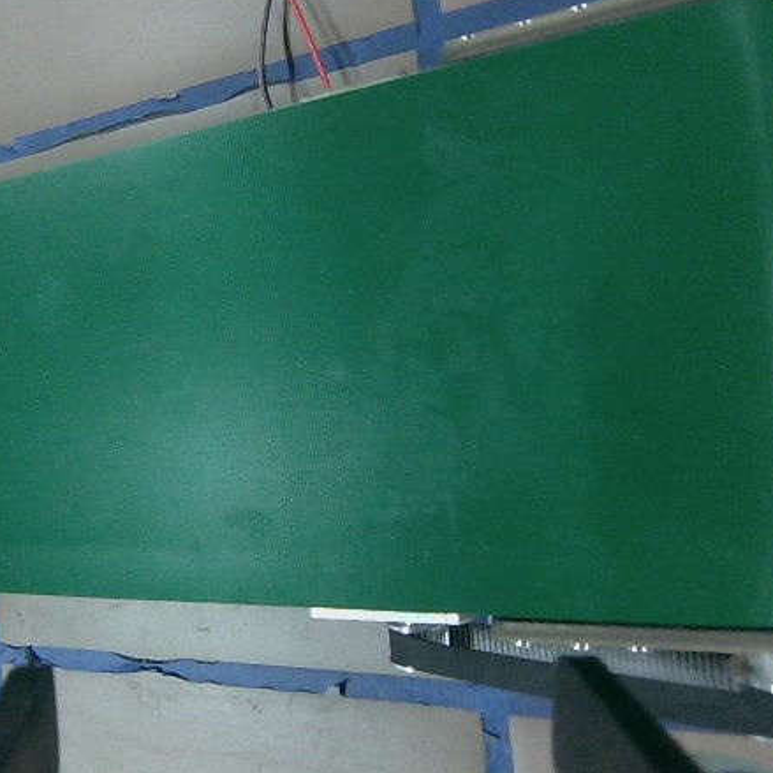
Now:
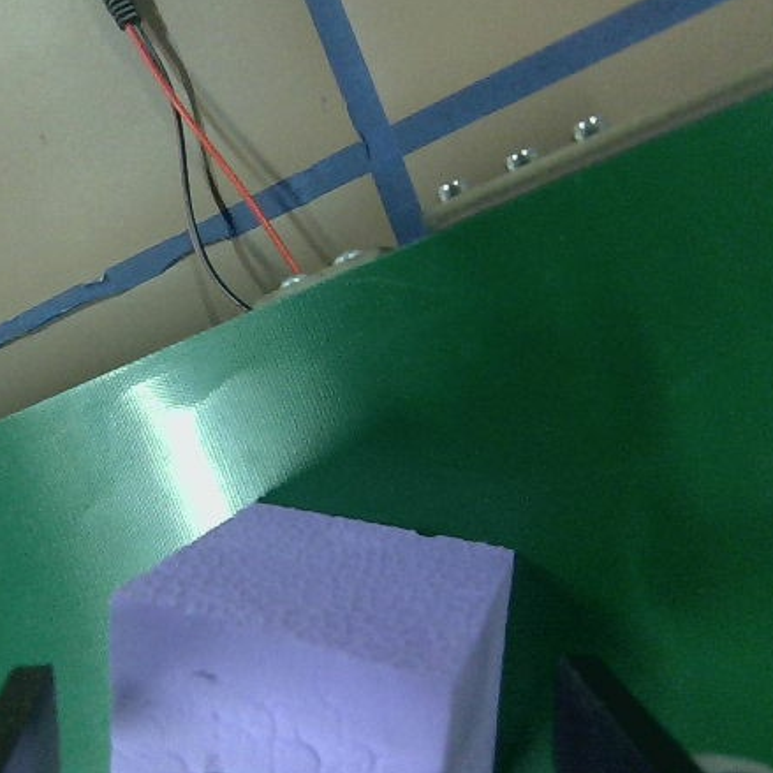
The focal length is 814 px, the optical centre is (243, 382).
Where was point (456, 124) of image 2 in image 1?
[493, 22]
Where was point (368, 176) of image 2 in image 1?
[413, 52]
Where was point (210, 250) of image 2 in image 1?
[271, 89]
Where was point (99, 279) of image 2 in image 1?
[171, 96]
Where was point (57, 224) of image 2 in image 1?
[148, 44]
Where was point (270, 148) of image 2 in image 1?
[340, 13]
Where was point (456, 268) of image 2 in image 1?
[455, 93]
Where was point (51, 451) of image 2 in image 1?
[110, 190]
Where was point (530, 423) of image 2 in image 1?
[478, 218]
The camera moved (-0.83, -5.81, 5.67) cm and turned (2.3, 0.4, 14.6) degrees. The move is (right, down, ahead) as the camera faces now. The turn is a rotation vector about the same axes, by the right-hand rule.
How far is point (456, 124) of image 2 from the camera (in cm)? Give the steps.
Match in image 1: (493, 22)
Lens distortion: small
Without the rotation = (493, 22) rotated by (-2.3, -0.4, -14.6) degrees = (390, 11)
Parallax in y = 11 - 124 = -113 px
Pixels from centre = 11 - 382 = -371 px
Depth = (focal length * move down - pixels from centre * move ahead) / parallax = (814 * (-5.81) - (-371) * 5.67) / (-113) = (-4729.34 - (-2103.57)) / (-113) = -2625.77 / (-113) = 23.2 cm
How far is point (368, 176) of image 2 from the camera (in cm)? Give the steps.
Match in image 1: (413, 52)
Lens distortion: small
Without the rotation = (413, 52) rotated by (-2.3, -0.4, -14.6) degrees = (321, 59)
Parallax in y = 59 - 176 = -117 px
Pixels from centre = 59 - 382 = -323 px
Depth = (focal length * move down - pixels from centre * move ahead) / parallax = (814 * (-5.81) - (-323) * 5.67) / (-117) = (-4729.34 - (-1831.41)) / (-117) = -2897.93 / (-117) = 24.8 cm
